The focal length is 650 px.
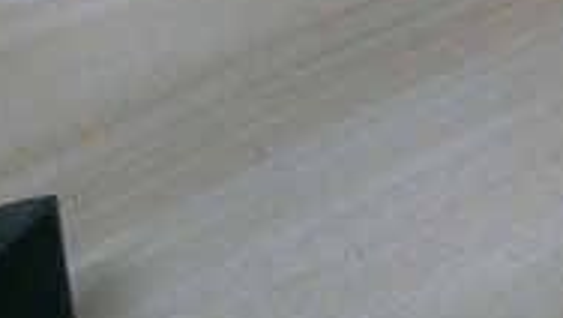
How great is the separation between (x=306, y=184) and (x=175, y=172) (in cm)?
2.7

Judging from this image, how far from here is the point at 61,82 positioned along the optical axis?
0.146 meters

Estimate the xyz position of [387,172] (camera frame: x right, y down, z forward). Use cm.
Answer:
(2.2, 0.3, 13.0)

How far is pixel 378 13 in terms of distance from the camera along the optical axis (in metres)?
0.149

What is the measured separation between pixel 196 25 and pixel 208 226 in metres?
0.049

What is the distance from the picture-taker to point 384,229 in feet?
0.407

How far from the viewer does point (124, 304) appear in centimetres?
12.1

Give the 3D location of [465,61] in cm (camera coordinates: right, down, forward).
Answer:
(4.1, -2.1, 14.1)

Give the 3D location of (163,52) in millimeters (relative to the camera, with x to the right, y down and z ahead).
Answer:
(-26, -24, 147)

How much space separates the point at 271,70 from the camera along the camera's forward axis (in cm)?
14.3

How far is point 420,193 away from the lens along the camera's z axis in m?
0.127

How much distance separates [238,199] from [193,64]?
3.4 cm

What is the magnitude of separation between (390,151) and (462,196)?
1.7cm

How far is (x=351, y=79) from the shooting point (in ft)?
0.462

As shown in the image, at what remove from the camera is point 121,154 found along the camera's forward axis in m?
0.136

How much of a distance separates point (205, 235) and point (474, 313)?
5.3 cm

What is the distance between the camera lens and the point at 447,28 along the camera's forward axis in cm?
14.5

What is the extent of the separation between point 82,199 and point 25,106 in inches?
1.05
